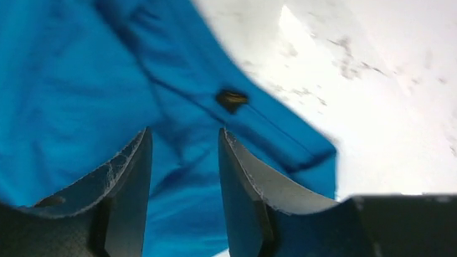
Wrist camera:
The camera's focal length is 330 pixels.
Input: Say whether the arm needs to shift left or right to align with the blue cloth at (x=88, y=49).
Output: Left.
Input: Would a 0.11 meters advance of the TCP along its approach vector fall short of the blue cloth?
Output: no
